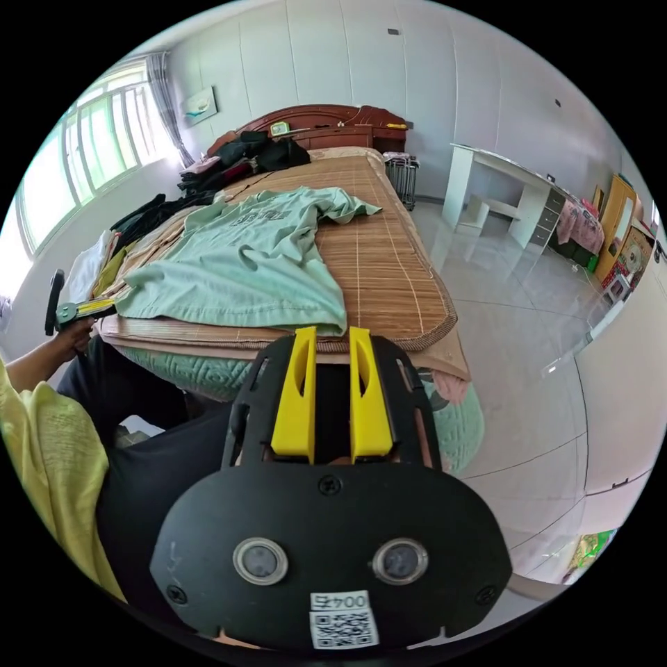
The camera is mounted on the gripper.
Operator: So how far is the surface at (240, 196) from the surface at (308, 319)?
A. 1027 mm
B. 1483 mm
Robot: A. 1027 mm
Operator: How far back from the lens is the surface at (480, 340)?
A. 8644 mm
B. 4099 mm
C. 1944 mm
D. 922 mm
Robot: D. 922 mm
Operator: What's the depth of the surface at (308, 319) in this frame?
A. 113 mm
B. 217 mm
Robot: B. 217 mm
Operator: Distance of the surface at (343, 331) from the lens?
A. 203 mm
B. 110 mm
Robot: A. 203 mm
